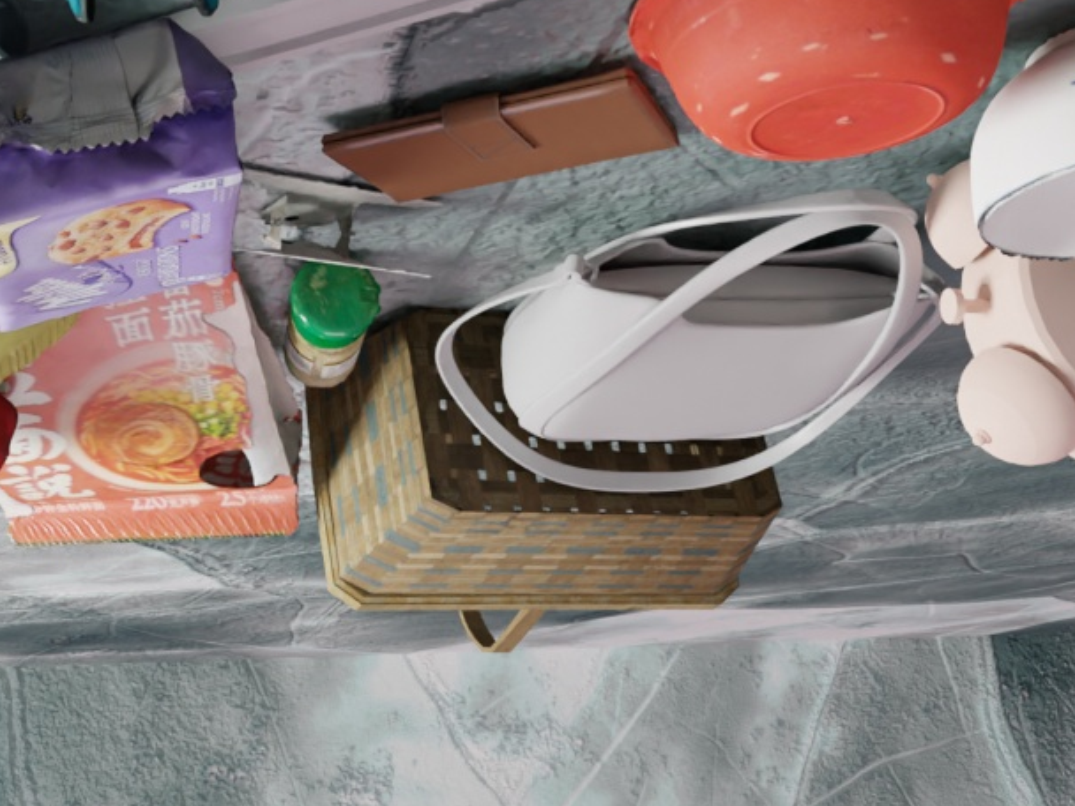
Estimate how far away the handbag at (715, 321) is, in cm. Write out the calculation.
Edge pixels: (459, 411), (937, 296)
True size ≈ 22.6 cm
Size in the image = √((937 - 459)² + (411 - 296)²) = 492 px
Focal length ≈ 1620 px
Distance from the camera = focal length · true size / size in the image = 1620 · 22.6 / 492 = 74.4 cm
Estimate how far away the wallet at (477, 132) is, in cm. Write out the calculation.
Edge pixels: (339, 164), (655, 98)
True size ≈ 12.5 cm
Size in the image = √((655 - 339)² + (164 - 98)²) = 323 px
Distance from the camera = focal length · true size / size in the image = 1620 · 12.5 / 323 = 62.7 cm
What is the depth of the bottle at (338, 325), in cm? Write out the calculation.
Edge pixels: (332, 263), (332, 387)
True size ≈ 6.1 cm
Size in the image = 387 - 263 = 124 px
Distance from the camera = focal length · true size / size in the image = 1620 · 6.1 / 124 = 79.7 cm
